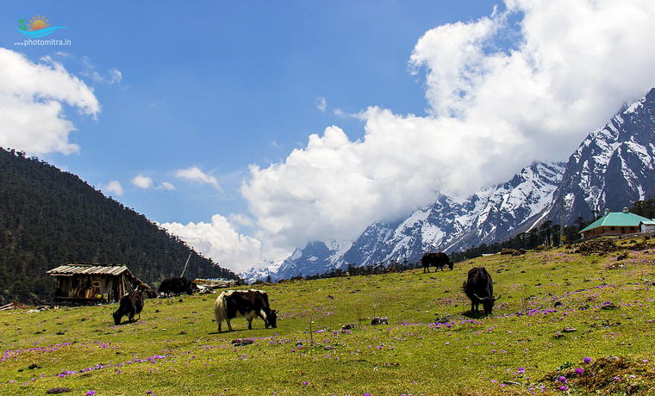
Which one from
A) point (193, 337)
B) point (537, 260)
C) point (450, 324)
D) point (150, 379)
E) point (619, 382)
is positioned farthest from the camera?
point (537, 260)

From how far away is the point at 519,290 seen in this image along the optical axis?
108ft

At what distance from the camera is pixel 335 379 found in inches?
528

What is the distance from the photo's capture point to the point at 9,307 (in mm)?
55719

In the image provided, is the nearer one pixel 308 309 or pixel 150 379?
pixel 150 379

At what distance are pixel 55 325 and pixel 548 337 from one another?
38.2 metres

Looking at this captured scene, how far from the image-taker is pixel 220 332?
87.9ft

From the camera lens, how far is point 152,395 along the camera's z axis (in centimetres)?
1274

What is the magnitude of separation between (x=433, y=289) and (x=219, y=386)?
28923 millimetres

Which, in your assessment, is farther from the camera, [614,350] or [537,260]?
[537,260]

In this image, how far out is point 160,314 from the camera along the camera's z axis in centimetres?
3788

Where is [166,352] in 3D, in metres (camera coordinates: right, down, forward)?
(-7.80, 7.51, 19.84)

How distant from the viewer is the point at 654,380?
29.6ft

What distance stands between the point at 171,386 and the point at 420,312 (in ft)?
60.4

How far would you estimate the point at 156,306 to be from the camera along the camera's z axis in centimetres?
4409

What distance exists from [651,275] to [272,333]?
2796cm

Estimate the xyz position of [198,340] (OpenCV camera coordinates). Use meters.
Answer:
(-7.44, 8.24, 23.61)

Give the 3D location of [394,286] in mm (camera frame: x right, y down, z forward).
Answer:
(7320, 9681, 44812)

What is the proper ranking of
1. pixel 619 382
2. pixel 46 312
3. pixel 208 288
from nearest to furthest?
pixel 619 382 < pixel 46 312 < pixel 208 288

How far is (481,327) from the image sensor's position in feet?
64.4

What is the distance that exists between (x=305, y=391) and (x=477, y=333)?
9536 mm

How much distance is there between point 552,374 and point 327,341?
34.1ft
